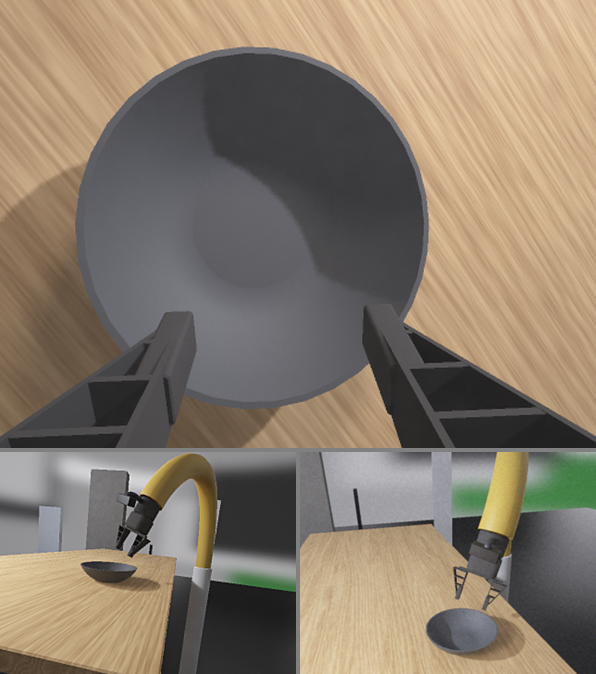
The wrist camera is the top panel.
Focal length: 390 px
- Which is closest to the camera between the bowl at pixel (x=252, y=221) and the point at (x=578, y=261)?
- The bowl at pixel (x=252, y=221), by the look of it.
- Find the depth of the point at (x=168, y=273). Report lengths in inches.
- Around 7.4 inches.
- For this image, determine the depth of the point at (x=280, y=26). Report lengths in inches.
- 8.6 inches.
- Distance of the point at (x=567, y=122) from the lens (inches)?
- 11.2 inches, roughly.
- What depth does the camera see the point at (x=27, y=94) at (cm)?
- 17.9 centimetres or so.
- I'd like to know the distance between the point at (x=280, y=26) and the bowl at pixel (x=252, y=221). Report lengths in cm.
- Approximately 11.4 centimetres.
